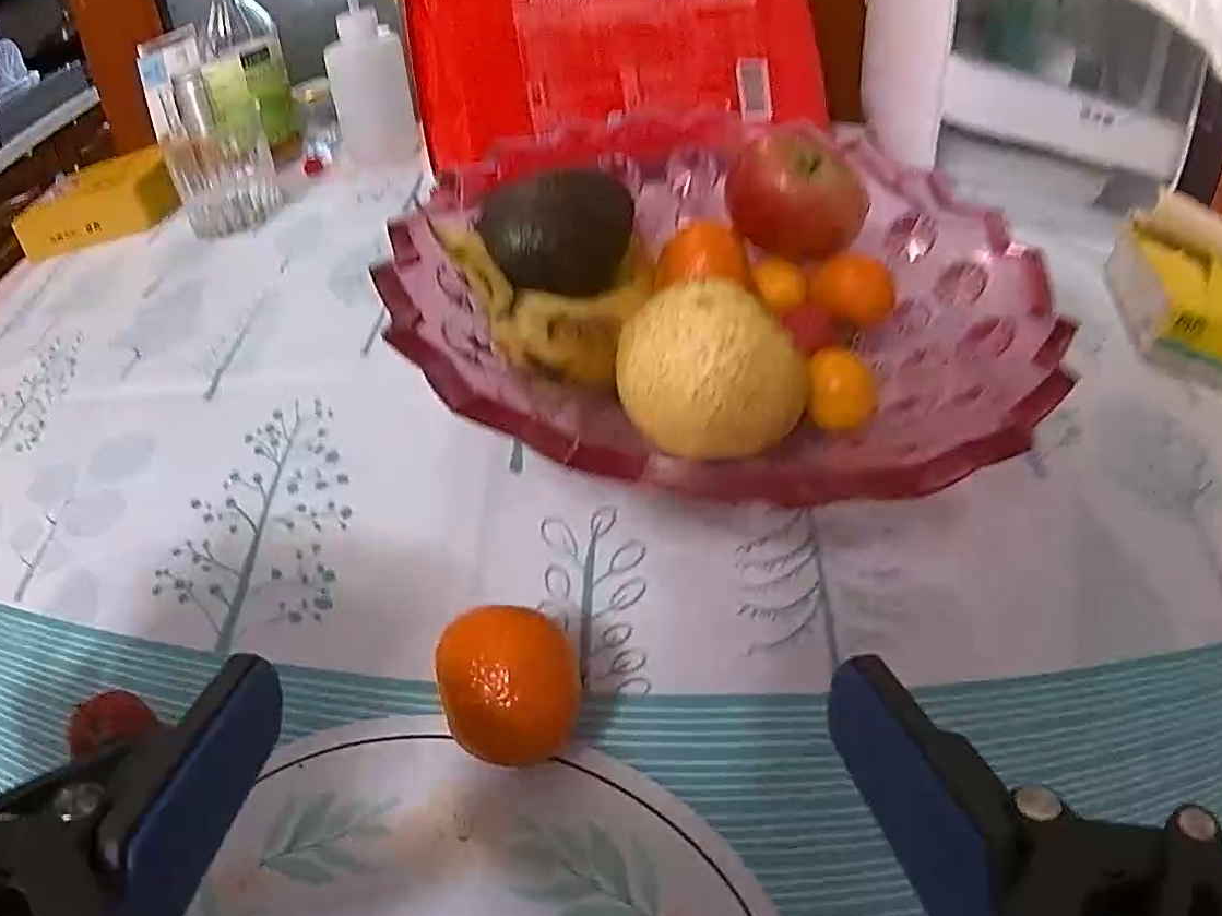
I'm curious how wide the larger orange near column 507, row 667 is.
1.4 in
Quick check: how far is the larger orange near column 507, row 667 from the bowl near column 974, row 342?
8.5 in
Which is the more distant of the white machine near column 1041, row 95 and the avocado near column 555, row 234?
the white machine
What's the distance between the avocado near column 555, row 234 and the red apple near column 798, row 199?
4.3 in
